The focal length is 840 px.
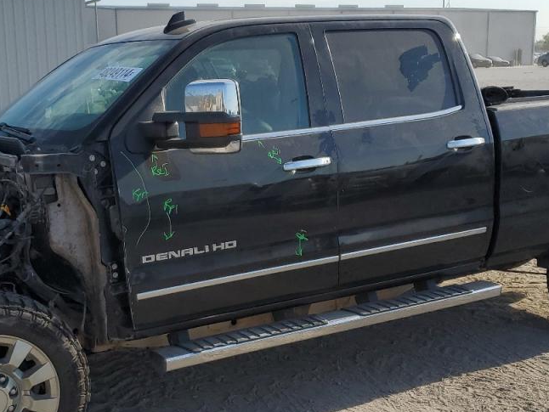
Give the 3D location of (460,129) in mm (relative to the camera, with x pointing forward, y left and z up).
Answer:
(5044, -1080, 444)

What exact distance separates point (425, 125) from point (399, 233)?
65 centimetres

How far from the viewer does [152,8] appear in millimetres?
38253

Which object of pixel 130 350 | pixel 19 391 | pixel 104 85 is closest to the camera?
pixel 19 391

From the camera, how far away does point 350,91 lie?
4.73 m

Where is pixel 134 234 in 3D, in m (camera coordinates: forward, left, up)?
(3.98, 0.67, -0.14)

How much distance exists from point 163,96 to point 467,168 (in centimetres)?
191

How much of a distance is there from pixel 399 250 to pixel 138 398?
170 centimetres

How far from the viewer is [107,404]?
14.9 ft

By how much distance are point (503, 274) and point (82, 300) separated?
4.35 m

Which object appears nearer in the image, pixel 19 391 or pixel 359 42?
pixel 19 391

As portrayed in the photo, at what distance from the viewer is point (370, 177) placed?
466 centimetres

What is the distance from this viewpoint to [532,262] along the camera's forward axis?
7.70 meters

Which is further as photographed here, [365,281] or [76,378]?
[365,281]

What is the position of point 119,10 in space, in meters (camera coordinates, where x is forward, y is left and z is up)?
(37.36, 6.88, 8.65)

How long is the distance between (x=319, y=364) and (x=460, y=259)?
1.07 meters

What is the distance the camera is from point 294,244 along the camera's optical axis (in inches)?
175

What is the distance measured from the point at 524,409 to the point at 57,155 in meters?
2.77

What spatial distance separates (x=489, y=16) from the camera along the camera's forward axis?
188 ft

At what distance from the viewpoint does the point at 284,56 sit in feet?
15.0

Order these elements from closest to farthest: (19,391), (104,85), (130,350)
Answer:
(19,391), (104,85), (130,350)

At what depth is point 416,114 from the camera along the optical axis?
16.3 feet

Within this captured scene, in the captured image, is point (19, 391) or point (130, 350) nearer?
point (19, 391)
